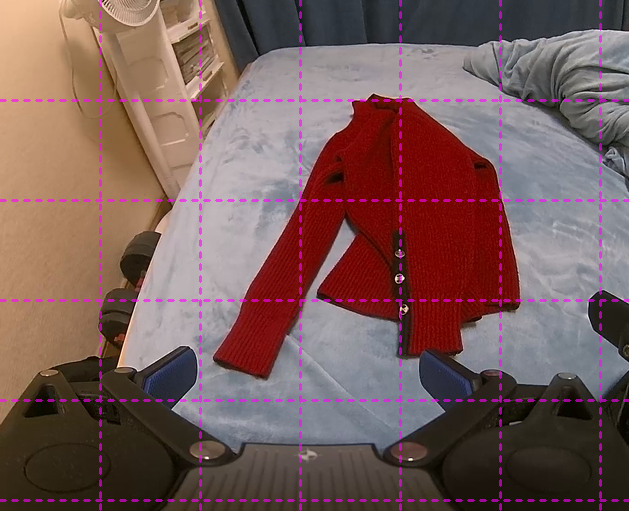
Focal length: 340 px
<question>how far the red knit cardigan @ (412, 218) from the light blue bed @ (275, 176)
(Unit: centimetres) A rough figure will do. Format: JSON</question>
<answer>{"value_cm": 29}</answer>
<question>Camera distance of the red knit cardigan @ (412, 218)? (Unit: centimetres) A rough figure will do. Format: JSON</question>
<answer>{"value_cm": 54}</answer>
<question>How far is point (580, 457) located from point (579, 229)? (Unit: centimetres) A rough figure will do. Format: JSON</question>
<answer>{"value_cm": 64}</answer>
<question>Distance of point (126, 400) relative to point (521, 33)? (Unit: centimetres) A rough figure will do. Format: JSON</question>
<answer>{"value_cm": 181}</answer>
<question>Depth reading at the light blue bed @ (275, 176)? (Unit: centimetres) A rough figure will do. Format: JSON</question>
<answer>{"value_cm": 68}</answer>
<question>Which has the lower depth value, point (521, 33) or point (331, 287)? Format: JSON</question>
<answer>{"value": "point (331, 287)"}</answer>
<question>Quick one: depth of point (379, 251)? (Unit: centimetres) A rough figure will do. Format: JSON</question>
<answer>{"value_cm": 52}</answer>
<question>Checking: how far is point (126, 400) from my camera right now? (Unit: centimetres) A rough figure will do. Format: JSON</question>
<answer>{"value_cm": 7}</answer>
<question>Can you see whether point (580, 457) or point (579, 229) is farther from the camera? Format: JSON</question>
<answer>{"value": "point (579, 229)"}</answer>
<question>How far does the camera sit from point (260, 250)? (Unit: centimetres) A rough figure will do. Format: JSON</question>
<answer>{"value_cm": 54}</answer>
